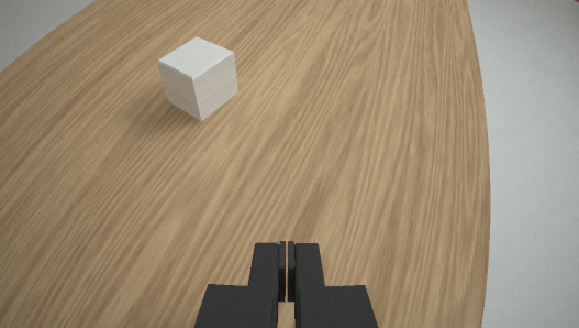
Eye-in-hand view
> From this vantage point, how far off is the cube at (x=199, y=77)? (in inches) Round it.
8 in or so.
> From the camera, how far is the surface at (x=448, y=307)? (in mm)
About 155 mm.
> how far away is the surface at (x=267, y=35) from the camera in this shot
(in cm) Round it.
The surface at (x=267, y=35) sits about 31 cm away.
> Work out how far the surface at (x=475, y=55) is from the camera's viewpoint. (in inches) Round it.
12 in, roughly.
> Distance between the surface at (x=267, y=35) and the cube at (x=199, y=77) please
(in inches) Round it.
Somewhere around 5 in.
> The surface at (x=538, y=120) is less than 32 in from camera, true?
no
